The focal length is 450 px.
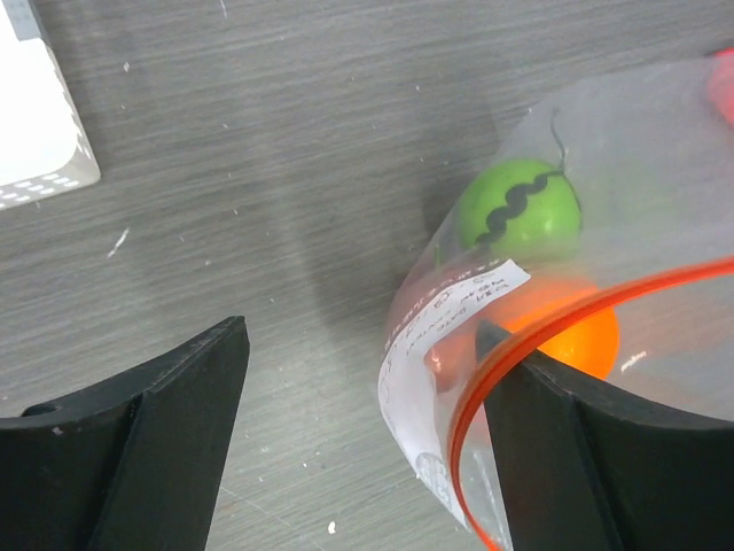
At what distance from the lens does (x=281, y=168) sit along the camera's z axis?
0.339 metres

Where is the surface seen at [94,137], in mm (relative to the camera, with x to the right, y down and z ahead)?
(-189, -97, 308)

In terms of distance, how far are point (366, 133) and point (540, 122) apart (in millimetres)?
158

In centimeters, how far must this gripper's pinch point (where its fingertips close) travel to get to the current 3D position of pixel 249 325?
20.7

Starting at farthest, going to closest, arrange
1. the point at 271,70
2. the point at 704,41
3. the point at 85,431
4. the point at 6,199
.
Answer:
the point at 704,41 → the point at 271,70 → the point at 6,199 → the point at 85,431

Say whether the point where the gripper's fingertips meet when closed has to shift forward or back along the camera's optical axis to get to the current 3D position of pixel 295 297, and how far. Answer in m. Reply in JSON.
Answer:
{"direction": "forward", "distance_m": 0.195}

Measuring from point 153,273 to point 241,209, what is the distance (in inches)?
3.06

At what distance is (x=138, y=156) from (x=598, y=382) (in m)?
0.325

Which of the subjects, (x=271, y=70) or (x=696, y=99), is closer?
(x=271, y=70)

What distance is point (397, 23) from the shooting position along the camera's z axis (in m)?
0.356

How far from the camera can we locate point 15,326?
301 millimetres

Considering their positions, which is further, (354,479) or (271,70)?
(354,479)

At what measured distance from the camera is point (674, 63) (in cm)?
42.1

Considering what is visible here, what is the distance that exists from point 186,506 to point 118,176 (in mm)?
280

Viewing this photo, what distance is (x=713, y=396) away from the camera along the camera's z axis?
44.2 centimetres

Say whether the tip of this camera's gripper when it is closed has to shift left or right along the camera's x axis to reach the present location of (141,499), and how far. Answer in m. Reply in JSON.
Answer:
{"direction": "left", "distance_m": 0.038}

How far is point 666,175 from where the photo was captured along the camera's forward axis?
1.397ft

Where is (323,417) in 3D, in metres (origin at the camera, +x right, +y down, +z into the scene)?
(-0.034, 0.109, 0.352)

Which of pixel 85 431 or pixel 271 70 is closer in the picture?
pixel 85 431

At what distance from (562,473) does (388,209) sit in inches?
11.45

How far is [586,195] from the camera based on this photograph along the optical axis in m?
0.407

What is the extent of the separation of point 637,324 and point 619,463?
16.24 inches

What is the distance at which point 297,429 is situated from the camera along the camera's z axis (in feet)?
1.141

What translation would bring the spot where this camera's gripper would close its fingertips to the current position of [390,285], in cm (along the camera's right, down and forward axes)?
(2.1, -1.1, 21.2)

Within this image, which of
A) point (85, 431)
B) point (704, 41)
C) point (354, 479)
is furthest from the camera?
point (704, 41)

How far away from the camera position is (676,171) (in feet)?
1.404

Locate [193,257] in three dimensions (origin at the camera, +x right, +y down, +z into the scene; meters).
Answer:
(-0.127, -0.015, 0.326)
